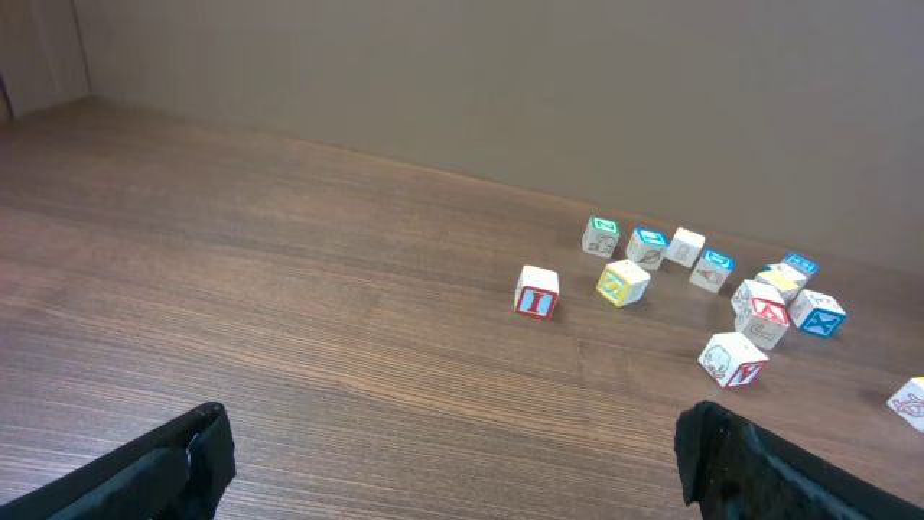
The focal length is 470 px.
[INFO] breadth of the baseball cube at (621, 286): 4 centimeters
[INFO] the tree cube at (732, 360) grip opening: 4 centimeters
[INFO] the tree cube at (732, 360) or the white picture cube at (816, 311) in front: The tree cube
[INFO] depth to the baseball cube at (621, 286): 42 centimeters
